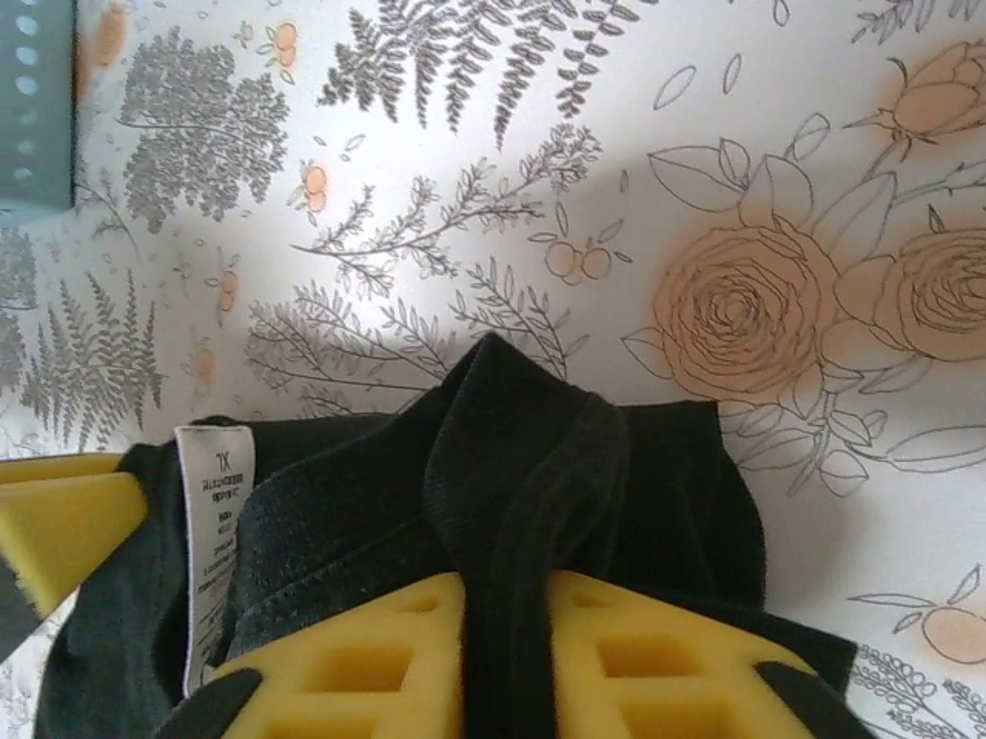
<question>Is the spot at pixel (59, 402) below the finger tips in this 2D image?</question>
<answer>no</answer>
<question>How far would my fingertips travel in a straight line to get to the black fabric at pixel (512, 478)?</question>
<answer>roughly 20 mm</answer>
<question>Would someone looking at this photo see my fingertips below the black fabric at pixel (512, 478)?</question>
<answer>yes</answer>
